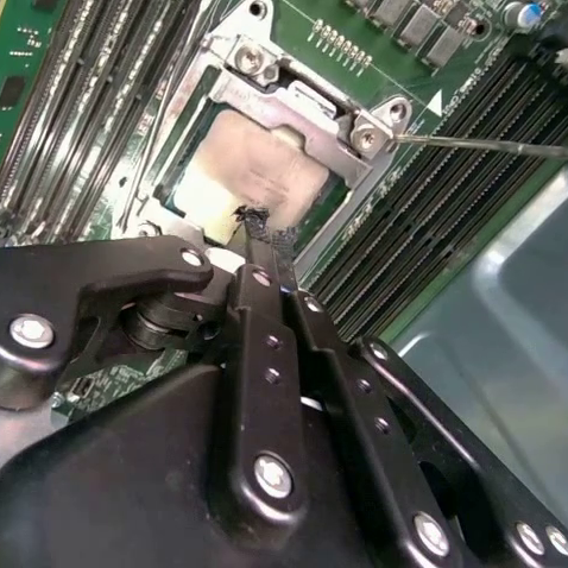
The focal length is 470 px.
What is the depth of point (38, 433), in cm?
6.9
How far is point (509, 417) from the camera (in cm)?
14.1
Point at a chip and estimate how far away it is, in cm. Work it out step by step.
Position in the image: (12, 89)
Endpoints: (4, 107), (18, 76)
Apparent size = sqrt((18 - 4)^2 + (107 - 76)^2) = 34 px
Physical size ≈ 1.0 cm
Depth = focal length * physical size / apparent size = 470 * 1.0 / 34 = 13.8 cm
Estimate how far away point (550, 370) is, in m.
0.138
